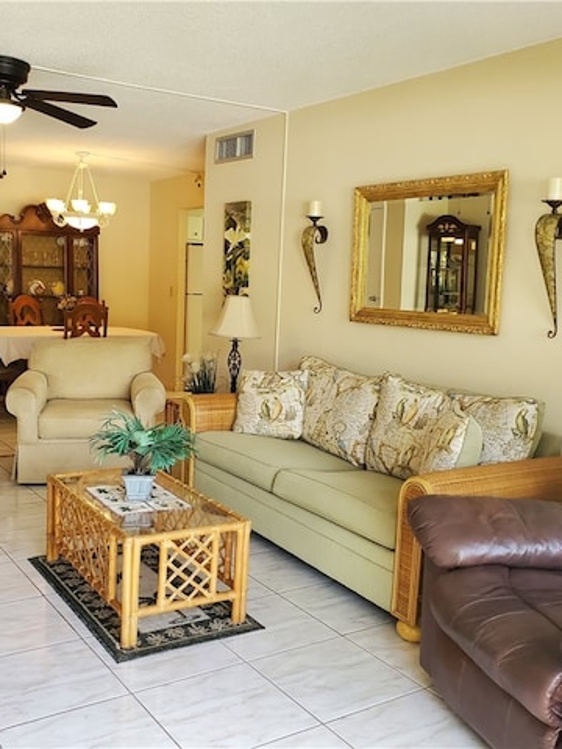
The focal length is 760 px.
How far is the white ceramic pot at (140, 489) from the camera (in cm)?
300.2
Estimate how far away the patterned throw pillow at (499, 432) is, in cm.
309.4
